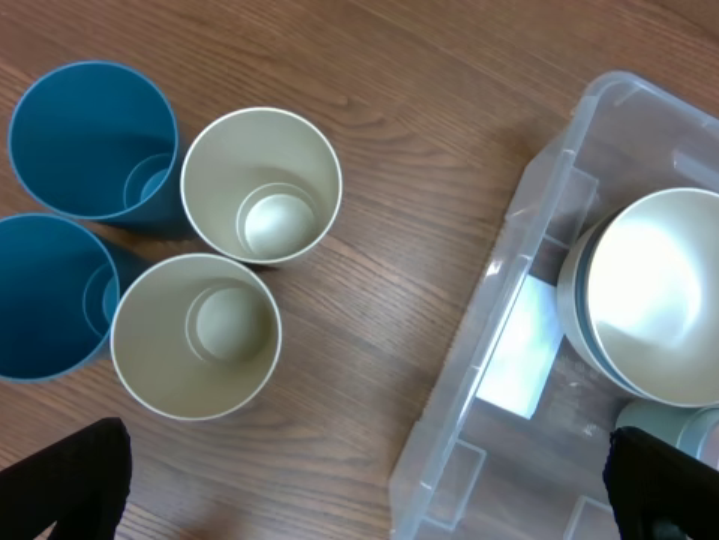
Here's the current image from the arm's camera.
With respect to the gripper, is the container @ [496, 477] located on the left or on the right? The answer is right.
With respect to the gripper, is the dark blue cup @ [93, 128] located on the left or on the right? The answer is left.
To aim the TCP right at the dark blue cup @ [93, 128], is that up or down in the image? Up from the camera's view.
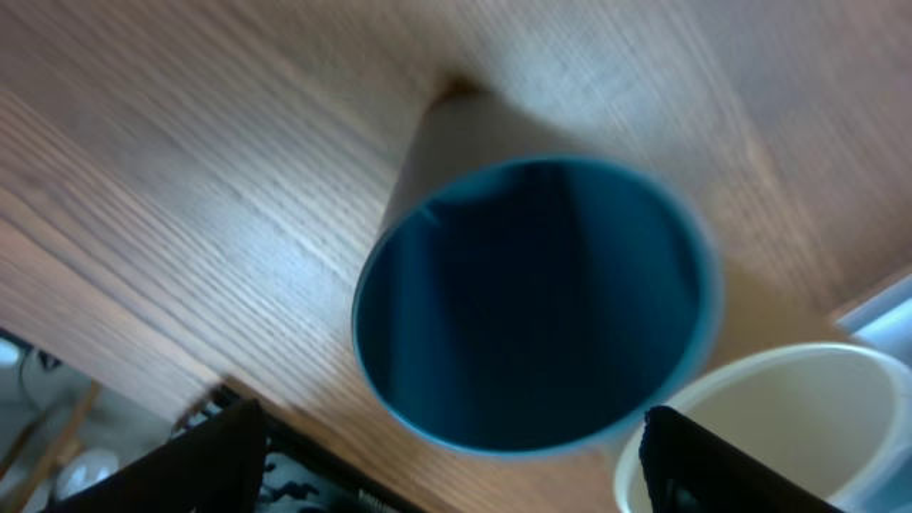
With respect to the gripper, is the dark blue cup @ [536, 315] located on the left or on the right? The answer is right.
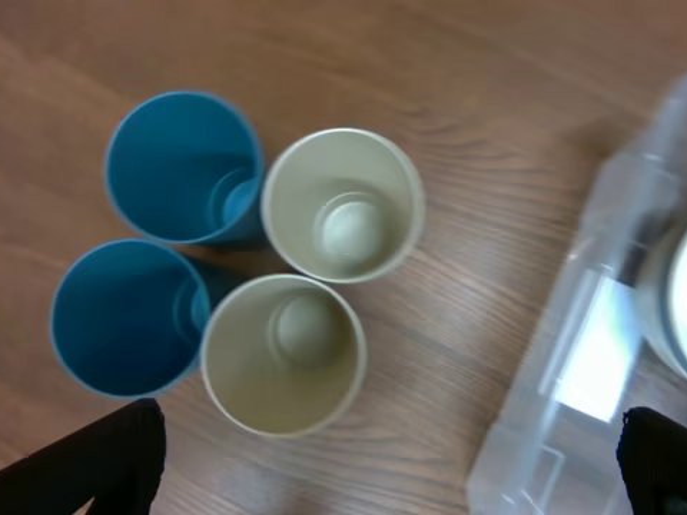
With respect to the gripper, is the dark blue cup @ [183, 156] located on the left or on the right? The answer is left.
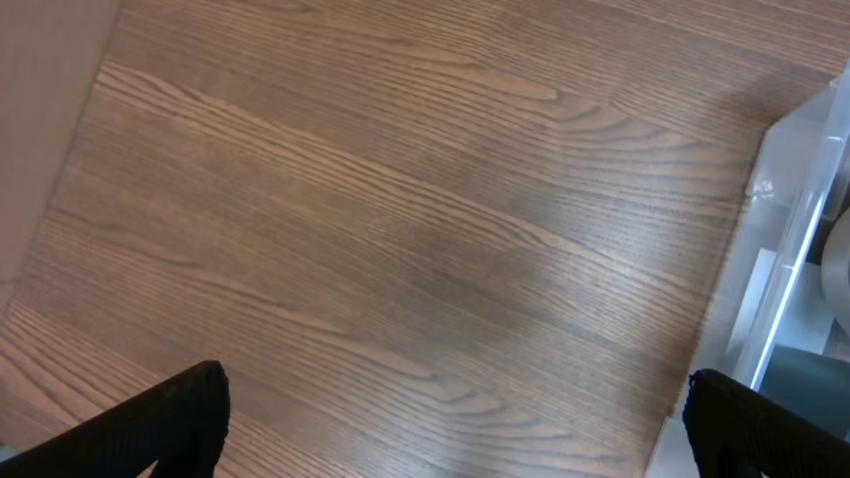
With respect to the gripper, is the container @ [842, 146] located on the left or on the right? The answer is right.
